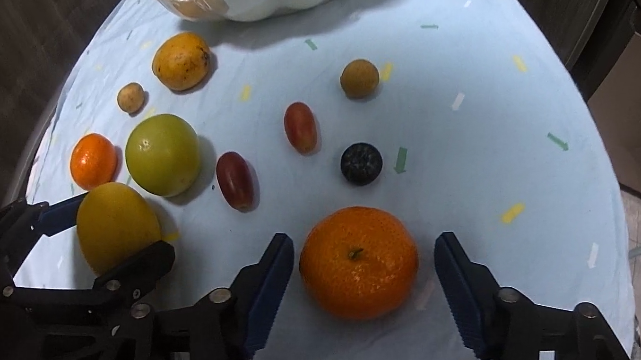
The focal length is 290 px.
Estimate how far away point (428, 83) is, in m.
0.176
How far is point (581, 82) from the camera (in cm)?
47.7
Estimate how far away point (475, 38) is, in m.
0.191
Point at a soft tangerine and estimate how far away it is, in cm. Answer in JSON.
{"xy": [358, 262], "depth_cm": 9.8}
